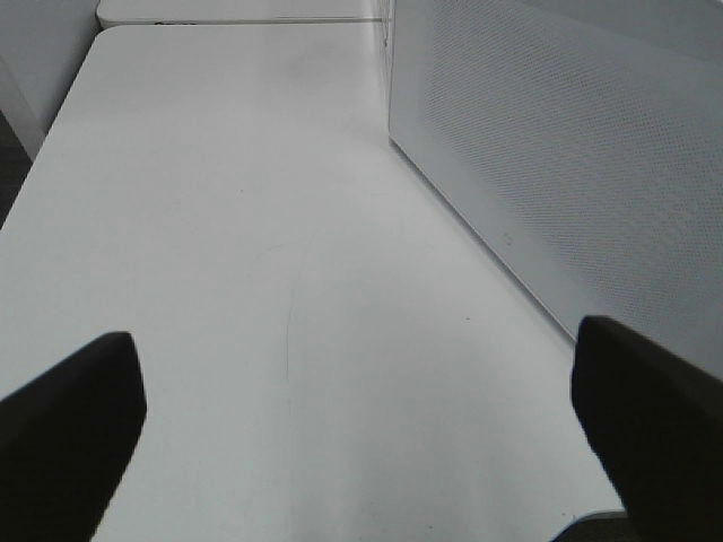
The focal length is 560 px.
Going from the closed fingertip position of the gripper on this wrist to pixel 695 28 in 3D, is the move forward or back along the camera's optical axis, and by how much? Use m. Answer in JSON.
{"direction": "forward", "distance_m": 0.120}

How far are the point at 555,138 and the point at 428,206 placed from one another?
0.557 ft

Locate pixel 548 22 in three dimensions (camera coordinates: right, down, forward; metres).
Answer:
(0.106, -0.126, 0.315)

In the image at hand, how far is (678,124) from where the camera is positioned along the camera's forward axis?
0.870ft

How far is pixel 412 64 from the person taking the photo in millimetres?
464

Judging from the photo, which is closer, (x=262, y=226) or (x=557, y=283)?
(x=557, y=283)

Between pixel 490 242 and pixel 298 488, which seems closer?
pixel 298 488

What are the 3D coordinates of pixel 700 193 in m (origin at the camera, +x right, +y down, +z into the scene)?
(0.162, -0.025, 0.267)

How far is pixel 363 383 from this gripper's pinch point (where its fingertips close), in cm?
27.5

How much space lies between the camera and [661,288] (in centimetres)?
30.9

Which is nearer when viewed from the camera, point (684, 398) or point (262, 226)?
point (684, 398)

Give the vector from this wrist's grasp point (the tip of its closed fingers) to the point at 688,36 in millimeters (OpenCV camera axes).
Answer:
(143, -123, 124)

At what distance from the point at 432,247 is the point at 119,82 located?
1.344 ft

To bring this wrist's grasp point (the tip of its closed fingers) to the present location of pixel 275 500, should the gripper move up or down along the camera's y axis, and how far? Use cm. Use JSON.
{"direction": "down", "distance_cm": 12.2}

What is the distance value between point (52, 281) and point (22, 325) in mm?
42

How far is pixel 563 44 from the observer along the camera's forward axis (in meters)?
0.31

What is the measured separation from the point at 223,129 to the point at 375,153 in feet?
0.53

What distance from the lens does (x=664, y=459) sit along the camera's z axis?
0.09 metres

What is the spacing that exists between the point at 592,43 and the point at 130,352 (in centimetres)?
27.7

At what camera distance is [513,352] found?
1.323 feet

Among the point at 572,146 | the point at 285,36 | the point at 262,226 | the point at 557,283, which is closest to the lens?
the point at 572,146

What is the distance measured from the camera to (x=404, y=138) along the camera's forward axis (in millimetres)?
524

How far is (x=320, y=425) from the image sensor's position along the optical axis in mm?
369

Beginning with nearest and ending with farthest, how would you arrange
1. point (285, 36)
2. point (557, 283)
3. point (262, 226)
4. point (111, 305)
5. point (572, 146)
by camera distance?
point (572, 146) → point (557, 283) → point (111, 305) → point (262, 226) → point (285, 36)

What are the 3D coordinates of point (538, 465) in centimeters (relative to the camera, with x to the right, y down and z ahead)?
(11.2, 13.7, 35.2)

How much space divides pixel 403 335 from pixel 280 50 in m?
0.42

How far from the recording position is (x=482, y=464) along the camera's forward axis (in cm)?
35.2
